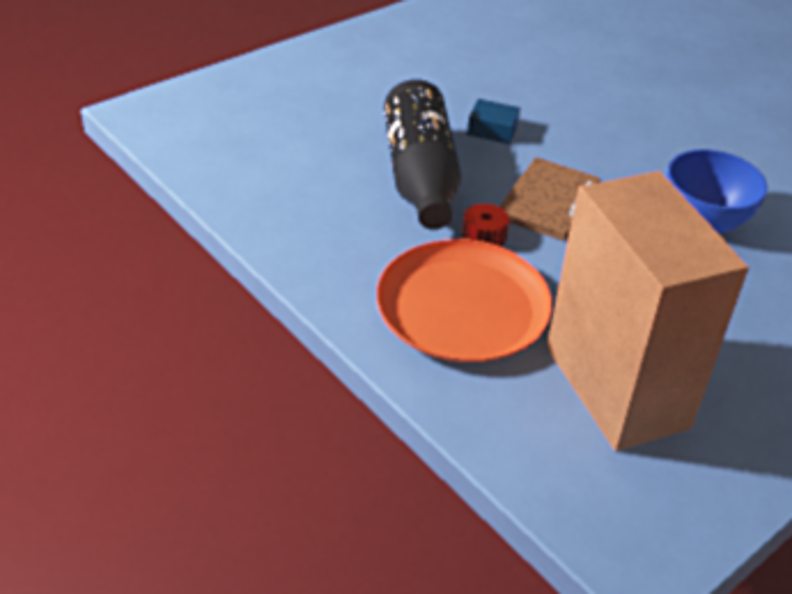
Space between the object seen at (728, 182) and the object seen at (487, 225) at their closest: 14.8 centimeters
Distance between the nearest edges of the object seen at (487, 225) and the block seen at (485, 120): 13.0 centimeters
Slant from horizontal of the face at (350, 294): 0 degrees
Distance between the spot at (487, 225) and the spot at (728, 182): 24.5 centimeters
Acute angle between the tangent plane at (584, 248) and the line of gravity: 0 degrees
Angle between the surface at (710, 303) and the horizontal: 90 degrees
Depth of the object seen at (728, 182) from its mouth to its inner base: 4.5 centimeters
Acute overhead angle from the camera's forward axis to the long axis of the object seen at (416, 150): 7 degrees
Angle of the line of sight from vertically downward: 47 degrees
